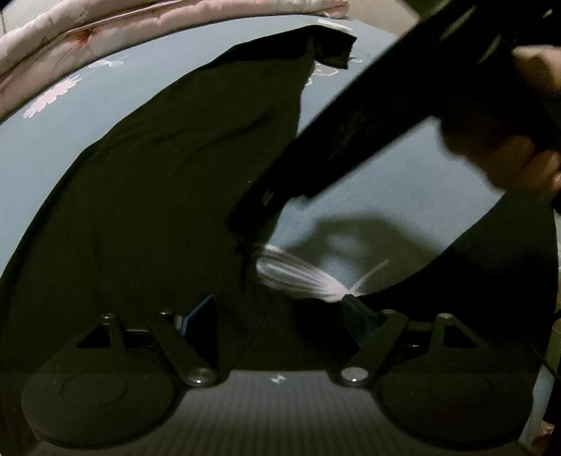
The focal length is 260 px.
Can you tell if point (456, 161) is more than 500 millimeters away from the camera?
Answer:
no
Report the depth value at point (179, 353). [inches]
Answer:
Point (179, 353) is at a depth of 2.9 inches.
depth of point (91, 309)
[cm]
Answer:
The camera is separated from point (91, 309) by 15.5 centimeters.
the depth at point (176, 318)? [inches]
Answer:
Seen from the camera, point (176, 318) lies at a depth of 4.0 inches.
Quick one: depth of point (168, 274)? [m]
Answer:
In this image, the depth of point (168, 274) is roughly 0.178 meters.
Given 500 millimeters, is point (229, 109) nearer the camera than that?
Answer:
yes
